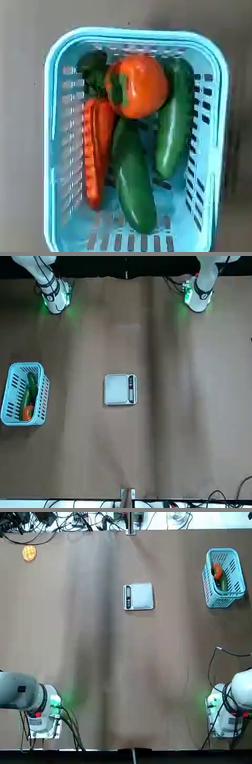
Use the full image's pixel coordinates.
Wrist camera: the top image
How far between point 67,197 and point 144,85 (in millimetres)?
172

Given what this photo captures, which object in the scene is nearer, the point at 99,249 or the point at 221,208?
the point at 99,249

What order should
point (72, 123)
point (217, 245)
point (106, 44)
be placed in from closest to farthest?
1. point (106, 44)
2. point (72, 123)
3. point (217, 245)

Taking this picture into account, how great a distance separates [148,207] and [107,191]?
0.097 m

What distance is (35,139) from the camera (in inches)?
23.18

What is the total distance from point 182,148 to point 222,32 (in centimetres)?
17.8

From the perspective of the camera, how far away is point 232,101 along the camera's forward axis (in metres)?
0.568

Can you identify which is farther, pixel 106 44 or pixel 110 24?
pixel 110 24

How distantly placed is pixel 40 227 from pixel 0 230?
0.062 metres

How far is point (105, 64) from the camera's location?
1.799 ft

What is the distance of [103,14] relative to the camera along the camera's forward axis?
1.833ft

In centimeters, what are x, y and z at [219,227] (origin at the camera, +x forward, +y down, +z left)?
(59.5, 16.0, -14.7)

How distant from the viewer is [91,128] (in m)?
0.543

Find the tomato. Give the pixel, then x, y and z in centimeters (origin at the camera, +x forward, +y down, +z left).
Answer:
[135,85], at (49.0, -5.1, -1.3)

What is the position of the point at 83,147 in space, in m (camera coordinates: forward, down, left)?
(0.566, 0.031, 0.060)

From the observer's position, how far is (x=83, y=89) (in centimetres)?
55.6

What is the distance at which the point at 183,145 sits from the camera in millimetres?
538

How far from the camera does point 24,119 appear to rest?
1.919ft
